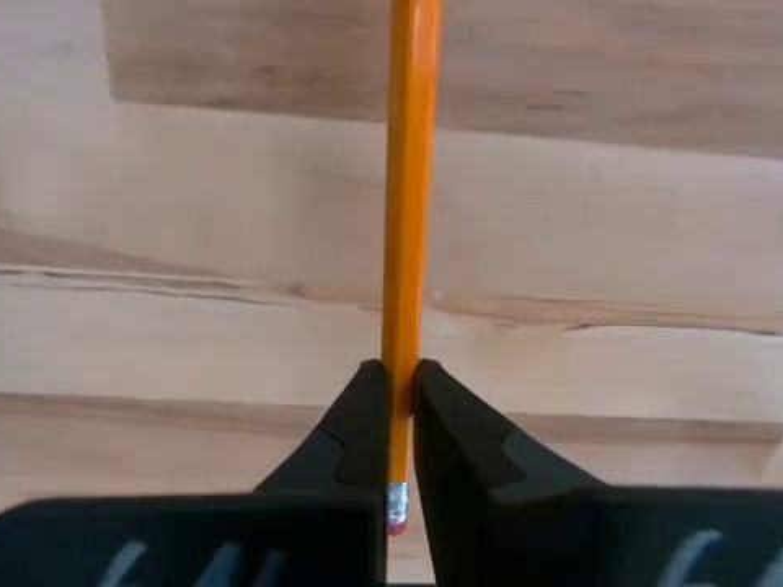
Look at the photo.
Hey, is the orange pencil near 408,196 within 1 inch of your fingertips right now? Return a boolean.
False

